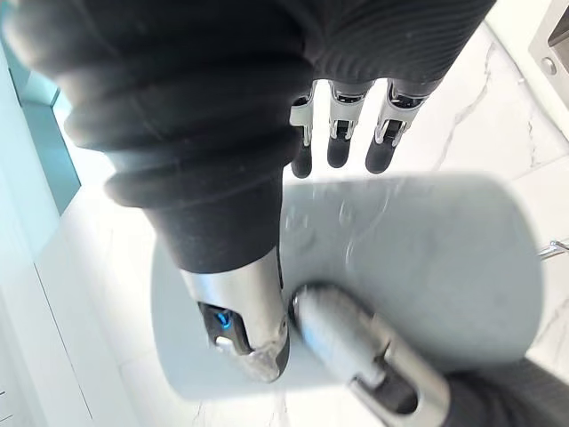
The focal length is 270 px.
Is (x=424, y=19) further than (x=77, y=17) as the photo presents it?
Yes

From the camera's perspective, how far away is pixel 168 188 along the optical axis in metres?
0.050

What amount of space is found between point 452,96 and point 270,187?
25.01 inches

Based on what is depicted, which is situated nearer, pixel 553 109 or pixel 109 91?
pixel 109 91

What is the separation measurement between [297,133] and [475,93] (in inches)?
24.69

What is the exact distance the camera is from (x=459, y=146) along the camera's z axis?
0.536 metres

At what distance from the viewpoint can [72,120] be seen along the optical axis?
0.047 metres

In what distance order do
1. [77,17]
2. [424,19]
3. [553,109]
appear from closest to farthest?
[77,17] < [424,19] < [553,109]

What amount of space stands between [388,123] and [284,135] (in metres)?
0.106

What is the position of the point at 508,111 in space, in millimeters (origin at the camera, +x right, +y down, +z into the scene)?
(409, -201, 477)

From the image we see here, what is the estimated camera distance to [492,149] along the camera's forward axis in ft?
1.679

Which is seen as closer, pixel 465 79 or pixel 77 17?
pixel 77 17

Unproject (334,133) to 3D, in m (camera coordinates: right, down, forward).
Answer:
(0.032, -0.051, 0.151)

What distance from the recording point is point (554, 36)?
29.8cm

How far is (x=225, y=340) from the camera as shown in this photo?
0.071m

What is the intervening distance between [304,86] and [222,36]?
0.076 ft

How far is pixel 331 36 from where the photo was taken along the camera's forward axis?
0.212 ft

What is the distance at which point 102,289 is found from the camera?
945 millimetres

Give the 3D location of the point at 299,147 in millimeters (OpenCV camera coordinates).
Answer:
(5, -20, 68)

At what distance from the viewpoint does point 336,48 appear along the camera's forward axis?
7.2 centimetres

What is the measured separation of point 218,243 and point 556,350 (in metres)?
0.716

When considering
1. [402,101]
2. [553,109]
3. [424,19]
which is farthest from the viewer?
[553,109]

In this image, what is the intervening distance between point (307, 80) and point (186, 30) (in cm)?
3.0
